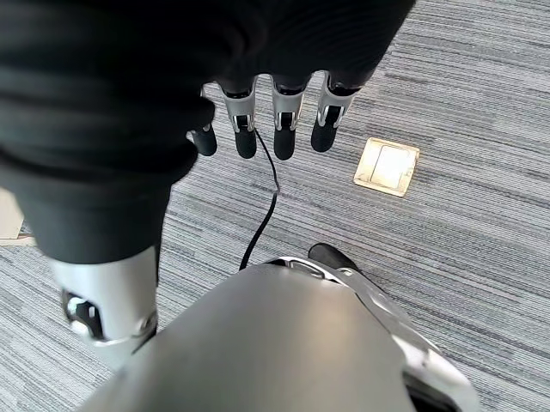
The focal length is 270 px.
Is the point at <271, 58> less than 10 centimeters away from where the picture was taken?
yes

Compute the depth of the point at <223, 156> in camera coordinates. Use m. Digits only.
0.596

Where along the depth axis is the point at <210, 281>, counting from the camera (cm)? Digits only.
57.6

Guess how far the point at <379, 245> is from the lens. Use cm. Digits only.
52.4

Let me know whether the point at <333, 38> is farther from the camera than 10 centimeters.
no

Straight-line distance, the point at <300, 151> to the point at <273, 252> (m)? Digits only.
0.221

